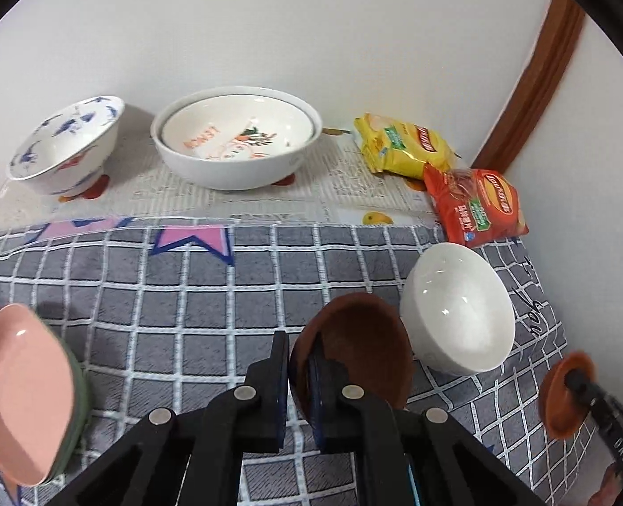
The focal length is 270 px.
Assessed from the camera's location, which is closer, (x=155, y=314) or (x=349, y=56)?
(x=155, y=314)

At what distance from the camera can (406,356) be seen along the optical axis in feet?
0.40

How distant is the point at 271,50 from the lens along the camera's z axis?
30.2 cm

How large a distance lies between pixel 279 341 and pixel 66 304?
228mm

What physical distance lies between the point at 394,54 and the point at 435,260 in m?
0.33

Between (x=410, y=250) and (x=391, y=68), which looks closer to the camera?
(x=410, y=250)

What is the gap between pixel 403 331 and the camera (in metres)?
0.13

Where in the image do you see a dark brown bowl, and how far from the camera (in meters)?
[367, 353], 0.127 meters

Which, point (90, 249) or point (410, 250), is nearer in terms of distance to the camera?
point (90, 249)

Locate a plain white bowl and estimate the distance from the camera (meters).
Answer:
[456, 308], 0.244 meters

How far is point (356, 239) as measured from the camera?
28.0 cm

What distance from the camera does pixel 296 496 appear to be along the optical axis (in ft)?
0.46

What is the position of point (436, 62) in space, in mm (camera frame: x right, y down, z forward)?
(213, -323, 343)

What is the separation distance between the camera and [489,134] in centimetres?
48.0

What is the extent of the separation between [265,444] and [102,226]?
26.9cm

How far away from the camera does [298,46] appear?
0.30m

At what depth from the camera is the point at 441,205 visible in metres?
0.30

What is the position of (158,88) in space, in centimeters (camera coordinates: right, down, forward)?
(-21.5, -24.3, 29.8)

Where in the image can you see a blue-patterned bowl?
(65, 144)

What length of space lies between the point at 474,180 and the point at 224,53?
1.235 ft
